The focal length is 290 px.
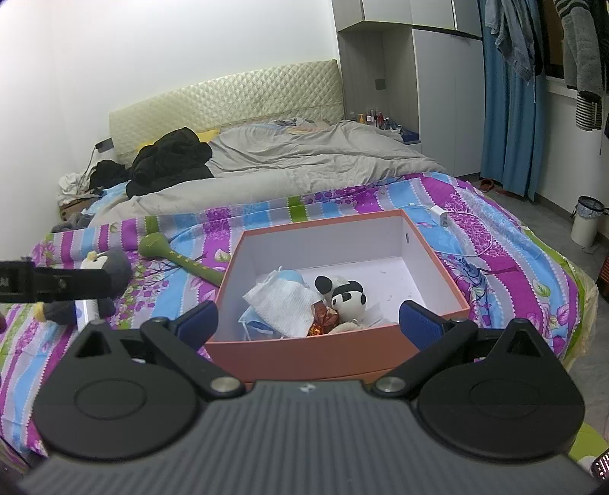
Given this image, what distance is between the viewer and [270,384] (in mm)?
62

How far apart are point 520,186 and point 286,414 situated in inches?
95.10

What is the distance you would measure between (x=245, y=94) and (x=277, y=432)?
7.005 feet

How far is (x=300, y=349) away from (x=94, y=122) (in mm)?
2431

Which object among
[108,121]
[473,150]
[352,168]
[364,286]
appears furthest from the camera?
[473,150]

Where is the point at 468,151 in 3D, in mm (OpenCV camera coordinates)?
(1331, -718, 2004)

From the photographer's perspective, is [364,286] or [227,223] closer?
[364,286]

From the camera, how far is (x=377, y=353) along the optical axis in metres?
0.315

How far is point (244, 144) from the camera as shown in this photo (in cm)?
120.7

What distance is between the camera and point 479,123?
1.897 meters

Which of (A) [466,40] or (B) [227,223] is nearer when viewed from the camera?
(B) [227,223]

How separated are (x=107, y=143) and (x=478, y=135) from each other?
3059mm

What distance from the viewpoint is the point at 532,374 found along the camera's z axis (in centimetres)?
5.1

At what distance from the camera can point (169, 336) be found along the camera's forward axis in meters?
0.082

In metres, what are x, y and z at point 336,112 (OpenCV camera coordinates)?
(0.213, -0.959, 2.015)

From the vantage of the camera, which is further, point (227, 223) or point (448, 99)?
point (448, 99)

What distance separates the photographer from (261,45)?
1742 millimetres

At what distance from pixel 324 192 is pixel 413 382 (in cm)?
81.9

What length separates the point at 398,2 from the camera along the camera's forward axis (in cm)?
129.9

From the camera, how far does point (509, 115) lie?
169.0 cm

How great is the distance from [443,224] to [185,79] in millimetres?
2018

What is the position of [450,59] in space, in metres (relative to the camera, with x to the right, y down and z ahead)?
(1.036, -1.309, 1.574)

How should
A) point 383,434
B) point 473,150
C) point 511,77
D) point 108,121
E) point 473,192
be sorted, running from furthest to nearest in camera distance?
1. point 473,150
2. point 108,121
3. point 511,77
4. point 473,192
5. point 383,434
